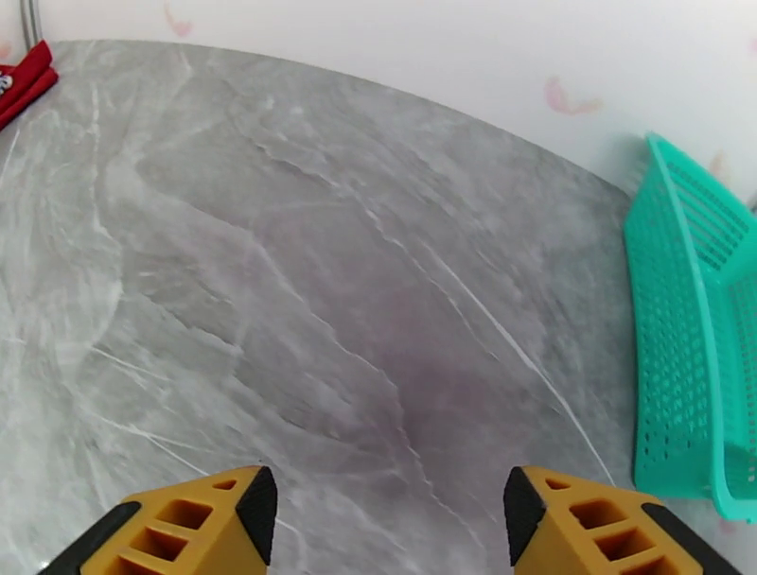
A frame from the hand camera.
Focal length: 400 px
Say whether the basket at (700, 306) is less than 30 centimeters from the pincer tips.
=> Yes
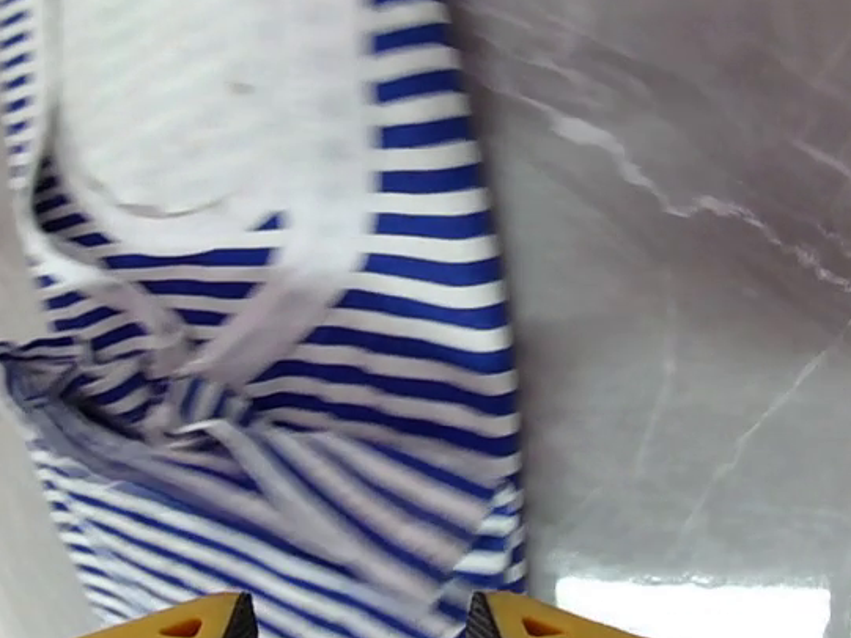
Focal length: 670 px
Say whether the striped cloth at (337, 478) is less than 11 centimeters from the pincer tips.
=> Yes
